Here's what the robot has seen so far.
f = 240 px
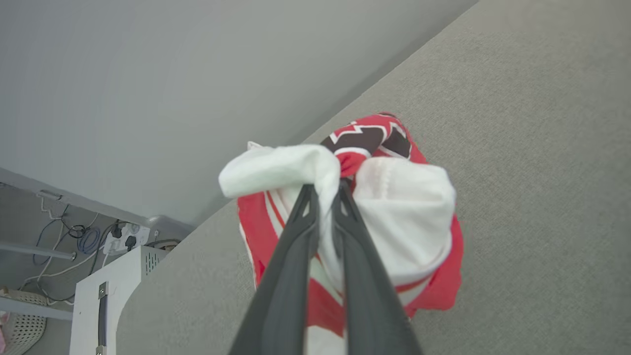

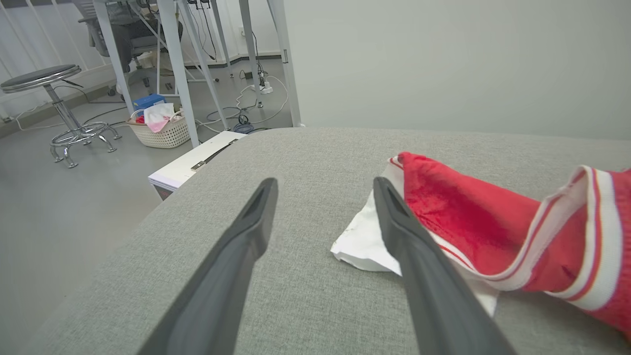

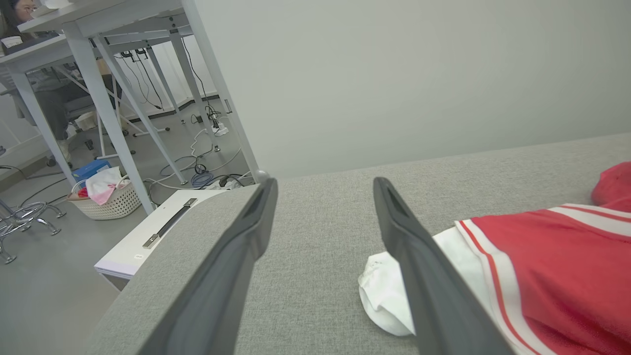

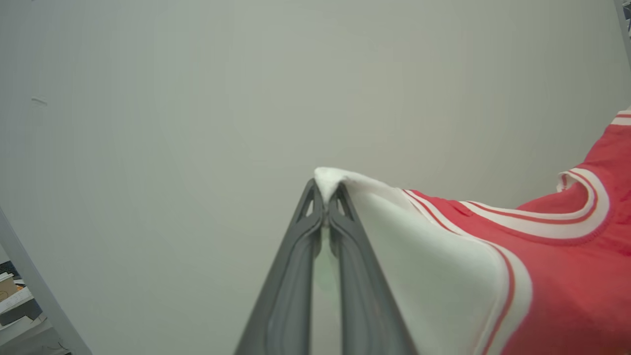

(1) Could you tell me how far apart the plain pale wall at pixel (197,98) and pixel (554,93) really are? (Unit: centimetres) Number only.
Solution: 58.4
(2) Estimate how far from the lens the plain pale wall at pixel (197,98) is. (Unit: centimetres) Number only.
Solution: 33.2
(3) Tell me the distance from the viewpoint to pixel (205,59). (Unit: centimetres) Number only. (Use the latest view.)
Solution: 33.0
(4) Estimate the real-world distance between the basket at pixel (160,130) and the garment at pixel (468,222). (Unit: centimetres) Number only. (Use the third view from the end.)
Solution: 133.3
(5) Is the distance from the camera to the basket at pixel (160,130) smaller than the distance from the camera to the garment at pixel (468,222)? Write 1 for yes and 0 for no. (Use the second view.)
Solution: 0
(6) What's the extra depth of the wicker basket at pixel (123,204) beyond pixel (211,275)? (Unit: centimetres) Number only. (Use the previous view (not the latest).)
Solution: 102.3
